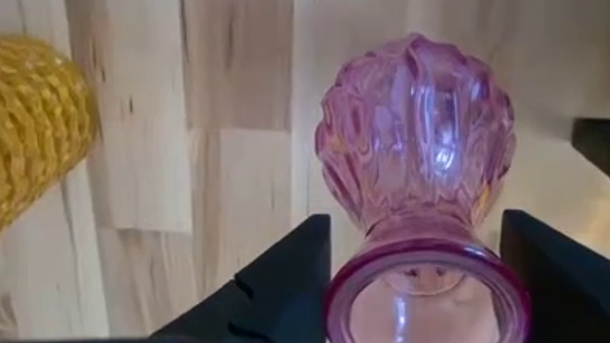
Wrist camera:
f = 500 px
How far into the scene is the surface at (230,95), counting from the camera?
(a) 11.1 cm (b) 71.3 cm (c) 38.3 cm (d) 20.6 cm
(d)

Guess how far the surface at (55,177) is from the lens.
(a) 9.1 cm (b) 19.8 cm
(b)

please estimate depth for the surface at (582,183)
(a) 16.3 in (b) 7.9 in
(b)

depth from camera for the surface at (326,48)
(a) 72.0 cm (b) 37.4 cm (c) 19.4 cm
(c)

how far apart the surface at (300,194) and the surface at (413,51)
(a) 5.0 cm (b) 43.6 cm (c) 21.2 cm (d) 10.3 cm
(d)

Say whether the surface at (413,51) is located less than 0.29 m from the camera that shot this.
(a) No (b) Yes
(b)

